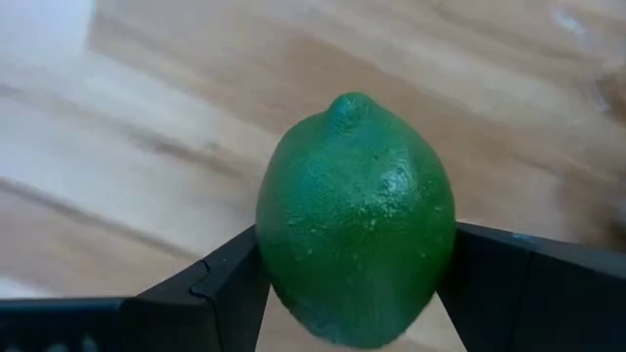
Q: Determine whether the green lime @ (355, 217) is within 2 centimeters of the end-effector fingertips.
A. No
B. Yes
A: A.
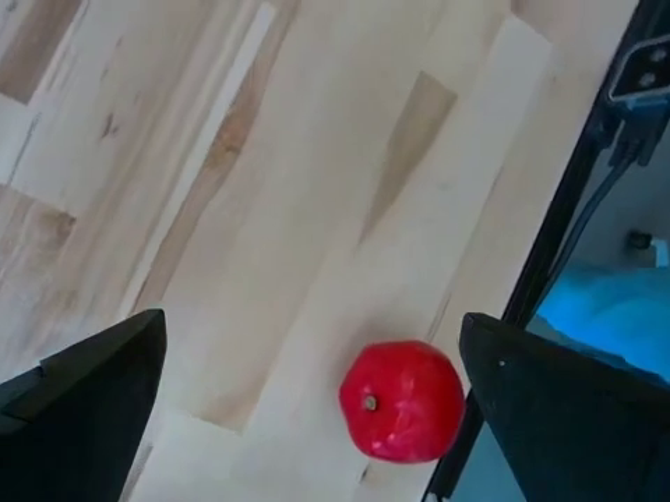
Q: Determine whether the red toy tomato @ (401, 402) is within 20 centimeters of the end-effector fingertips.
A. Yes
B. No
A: A.
